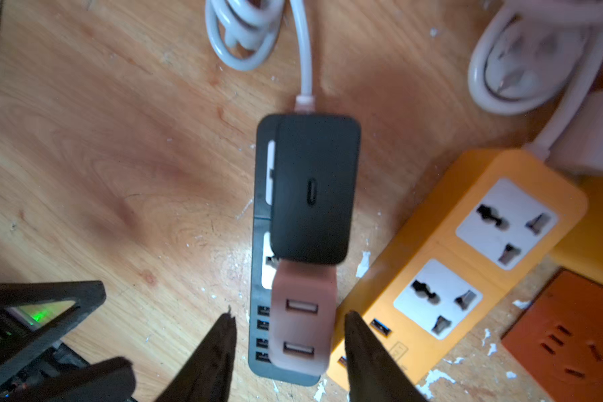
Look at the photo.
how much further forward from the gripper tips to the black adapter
Around 1.3in.

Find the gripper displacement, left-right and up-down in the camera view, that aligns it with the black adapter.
Right by 0.4in and up by 1.8in.

